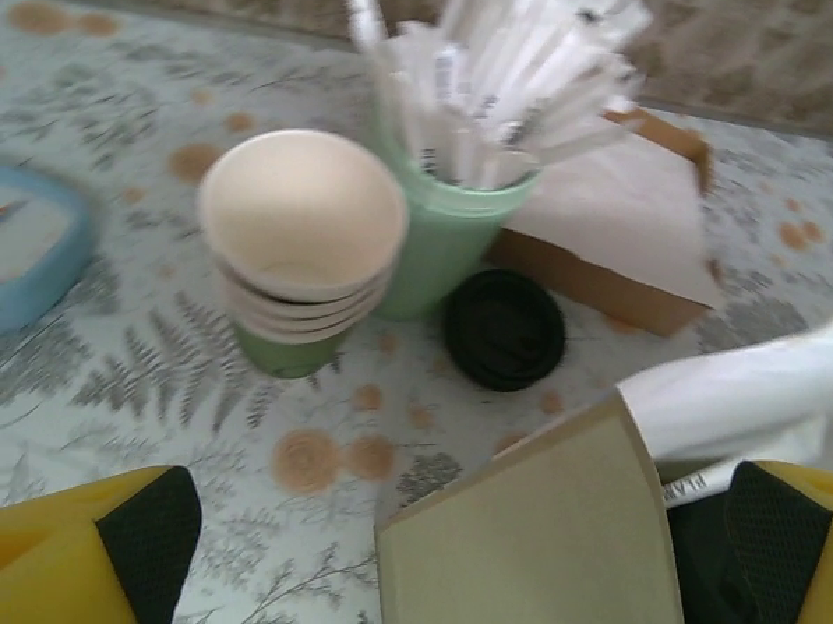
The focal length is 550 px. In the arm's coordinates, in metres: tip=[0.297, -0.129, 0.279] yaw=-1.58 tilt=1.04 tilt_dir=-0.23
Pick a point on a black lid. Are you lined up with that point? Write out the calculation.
Black lid: pixel (504, 324)
Going straight down, the gripper lands at: (303, 580)
Offset right in the picture ≈ 0.124 m
Offset up in the picture ≈ 0.172 m
Picture right, in the arm's axes = (cos(yaw), sin(yaw)) = (cos(-1.58), sin(-1.58)) = (-0.009, -1.000)
Picture up, in the arm's axes = (-sin(yaw), cos(yaw)) = (1.000, -0.009)
Move = offset right × picture right + offset up × picture up = 0.124 × (-0.009, -1.000) + 0.172 × (1.000, -0.009) = (0.171, -0.126) m
Goal = tip + move = (0.297, -0.129) + (0.171, -0.126) = (0.468, -0.255) m
Length of the move = √(0.171² + (-0.126)²) = 0.212 m
Lined up (within 0.02 m)? 0.212 ≥ 0.02, so no
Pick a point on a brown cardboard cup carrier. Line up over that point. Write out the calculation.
Brown cardboard cup carrier: pixel (649, 309)
Going straight down, the gripper lands at: (303, 580)
Offset right in the picture ≈ 0.250 m
Offset up in the picture ≈ 0.199 m
Picture right, in the arm's axes = (cos(yaw), sin(yaw)) = (cos(-1.58), sin(-1.58)) = (-0.009, -1.000)
Picture up, in the arm's axes = (-sin(yaw), cos(yaw)) = (1.000, -0.009)
Move = offset right × picture right + offset up × picture up = 0.250 × (-0.009, -1.000) + 0.199 × (1.000, -0.009) = (0.197, -0.252) m
Goal = tip + move = (0.297, -0.129) + (0.197, -0.252) = (0.494, -0.381) m
Length of the move = √(0.197² + (-0.252)²) = 0.320 m
Lined up to begin with (within 0.02 m)? 0.320 ≥ 0.02, so no
